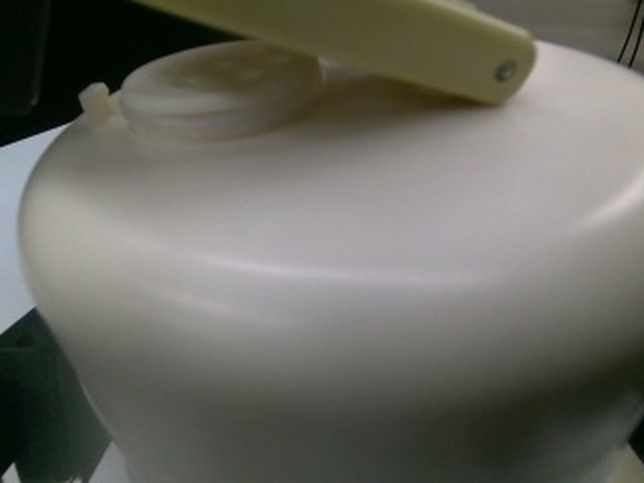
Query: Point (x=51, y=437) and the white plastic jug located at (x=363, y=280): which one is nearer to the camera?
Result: white plastic jug located at (x=363, y=280)
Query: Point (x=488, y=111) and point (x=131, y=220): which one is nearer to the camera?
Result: point (x=131, y=220)
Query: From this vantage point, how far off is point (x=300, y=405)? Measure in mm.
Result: 51
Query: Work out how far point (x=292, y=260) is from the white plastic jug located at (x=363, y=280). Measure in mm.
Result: 9
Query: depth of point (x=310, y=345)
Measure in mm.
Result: 50
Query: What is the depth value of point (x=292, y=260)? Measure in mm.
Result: 54
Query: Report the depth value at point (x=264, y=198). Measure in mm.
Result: 62
